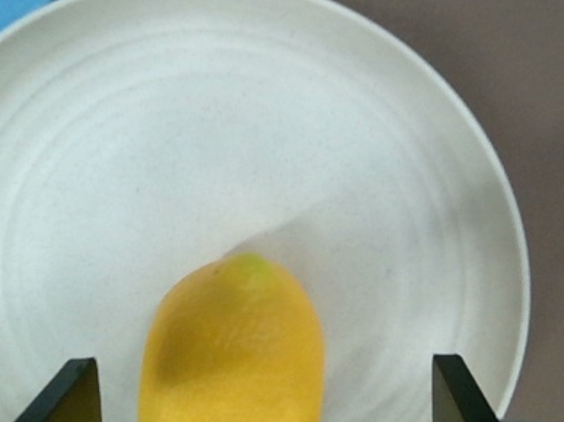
Which of these two is further from the camera: the lemon seen at column 232, row 384, the plate seen at column 126, row 173?
(A) the plate
(B) the lemon

(A) the plate

how far away is the plate seen at column 126, row 173 from the lemon seen at column 232, row 384
(A) 13.3 centimeters
(B) 8.2 centimeters
(C) 5.0 centimeters

(B) 8.2 centimeters

So how far is the spot at pixel column 494, row 233 from the spot at pixel column 188, row 202?
(A) 28.6 centimeters
(B) 10.4 centimeters
(C) 47.3 centimeters
(D) 17.3 centimeters

(B) 10.4 centimeters

distance camera the spot at pixel column 108, row 403
(A) 31.3 centimeters
(B) 44.7 centimeters
(C) 21.9 centimeters
(D) 63.7 centimeters

(C) 21.9 centimeters

Do you think the spot at pixel column 252, row 342 or the spot at pixel column 395, row 300 is closer to the camera?
(A) the spot at pixel column 395, row 300
(B) the spot at pixel column 252, row 342

(B) the spot at pixel column 252, row 342

Along the viewing direction, how far away is the spot at pixel column 494, row 233?
(A) 6.0 centimeters
(B) 3.4 centimeters
(C) 10.5 centimeters
(D) 18.4 centimeters

(D) 18.4 centimeters

Say the depth of the spot at pixel column 63, row 272.
(A) 35.2 centimeters
(B) 20.8 centimeters
(C) 59.5 centimeters

(B) 20.8 centimeters

How far is the spot at pixel column 188, row 202 from me, looking through this camera?
(A) 20.0 centimeters
(B) 38.0 centimeters

(A) 20.0 centimeters

